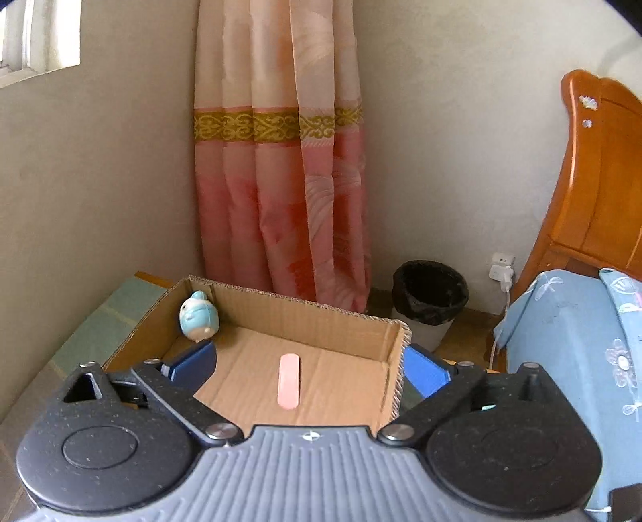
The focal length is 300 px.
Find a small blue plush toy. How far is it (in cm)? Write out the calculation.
Pixel: (199, 317)
Endpoints: (184, 300), (212, 337)
Apparent size = sqrt((212 - 184)^2 + (337 - 300)^2) = 46 px
Real size ≈ 5.1 cm
Depth = focal length * real size / apparent size = 300 * 5.1 / 46 = 33.3 cm
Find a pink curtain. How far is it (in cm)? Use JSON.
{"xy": [281, 181], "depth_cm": 56.4}
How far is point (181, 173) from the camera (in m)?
0.556
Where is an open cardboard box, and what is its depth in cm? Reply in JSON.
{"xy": [353, 321], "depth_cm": 29.3}
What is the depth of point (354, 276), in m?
0.840
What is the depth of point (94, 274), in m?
0.388
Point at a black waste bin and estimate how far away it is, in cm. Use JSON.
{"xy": [429, 293], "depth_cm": 100.6}
